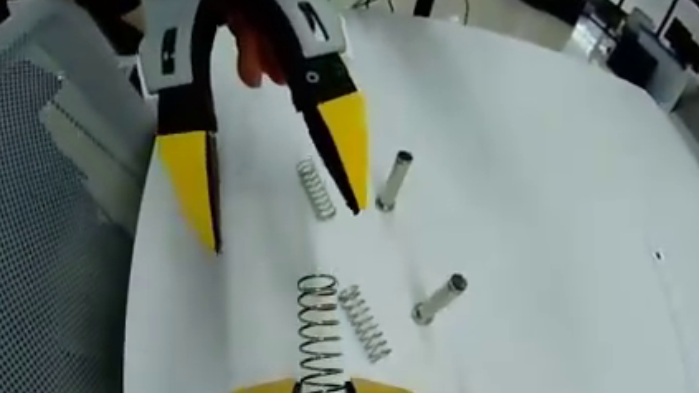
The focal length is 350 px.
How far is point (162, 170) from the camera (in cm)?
28.5
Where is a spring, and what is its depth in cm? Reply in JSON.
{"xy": [357, 311], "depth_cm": 23.1}
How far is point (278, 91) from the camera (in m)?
0.353
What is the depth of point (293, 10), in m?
0.137
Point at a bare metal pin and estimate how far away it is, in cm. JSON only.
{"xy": [427, 309], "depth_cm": 21.6}
